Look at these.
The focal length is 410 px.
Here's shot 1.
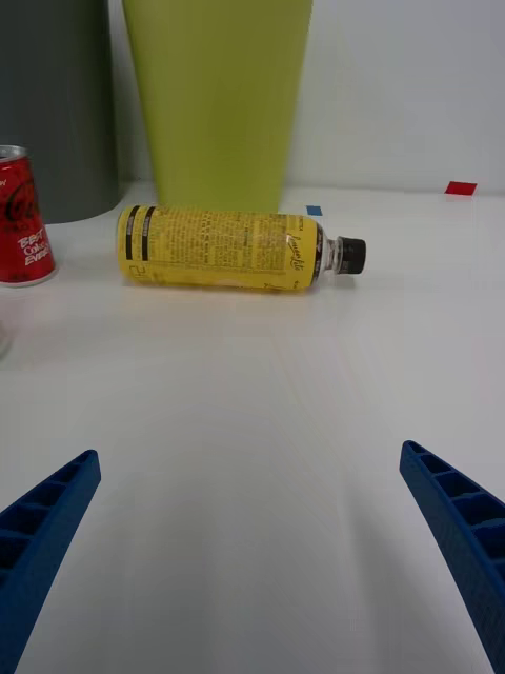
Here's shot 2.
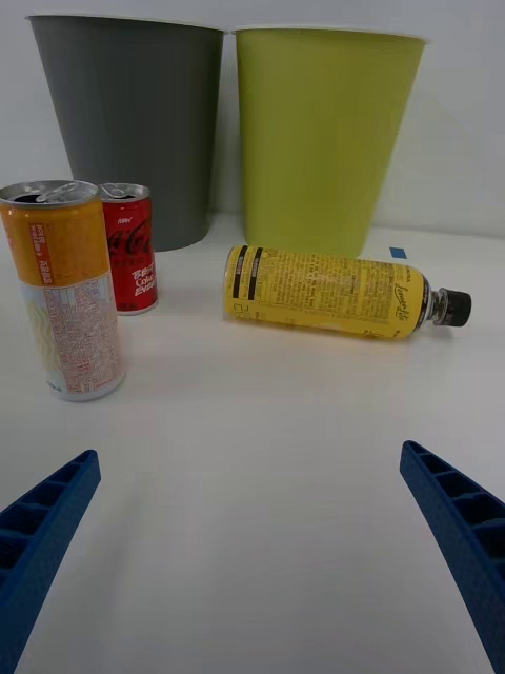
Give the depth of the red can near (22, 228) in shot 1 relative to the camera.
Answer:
roughly 33.1cm
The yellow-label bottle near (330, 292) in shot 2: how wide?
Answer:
roughly 6.3cm
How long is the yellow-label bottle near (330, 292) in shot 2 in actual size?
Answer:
roughly 20.5cm
